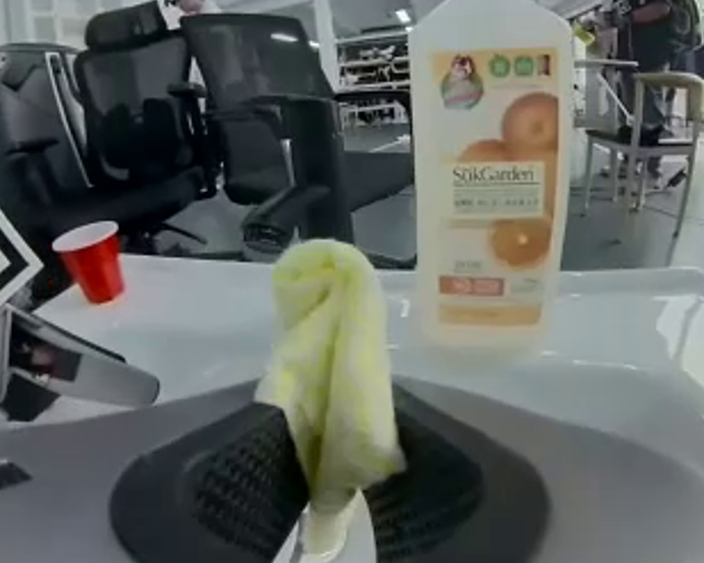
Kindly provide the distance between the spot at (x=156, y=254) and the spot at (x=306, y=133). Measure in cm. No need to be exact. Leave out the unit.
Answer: 115
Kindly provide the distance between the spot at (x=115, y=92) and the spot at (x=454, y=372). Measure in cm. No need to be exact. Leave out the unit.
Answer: 150
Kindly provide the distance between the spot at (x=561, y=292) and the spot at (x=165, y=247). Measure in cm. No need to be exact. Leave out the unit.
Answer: 141
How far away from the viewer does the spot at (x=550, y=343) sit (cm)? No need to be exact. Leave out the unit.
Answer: 24
